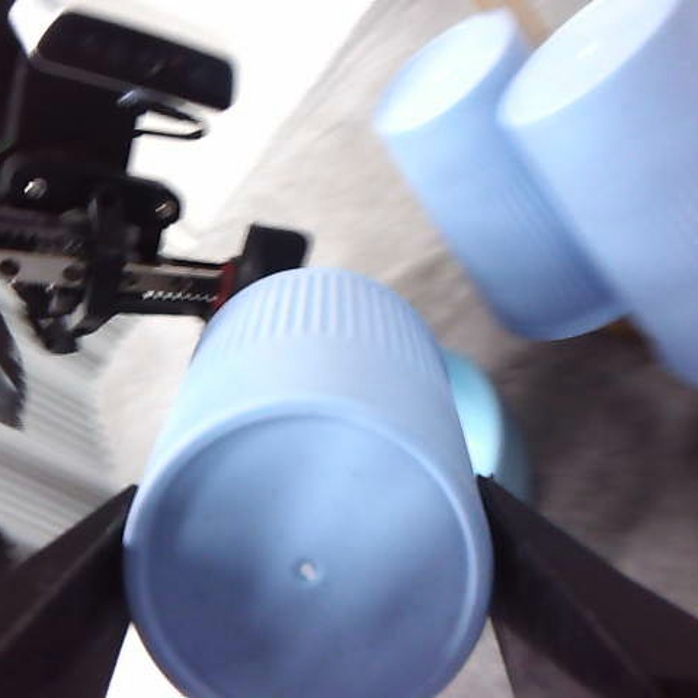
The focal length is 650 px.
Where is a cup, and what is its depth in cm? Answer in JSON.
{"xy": [310, 553], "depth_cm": 10.3}
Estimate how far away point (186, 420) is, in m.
0.101
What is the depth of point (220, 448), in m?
0.099
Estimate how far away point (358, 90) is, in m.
0.696
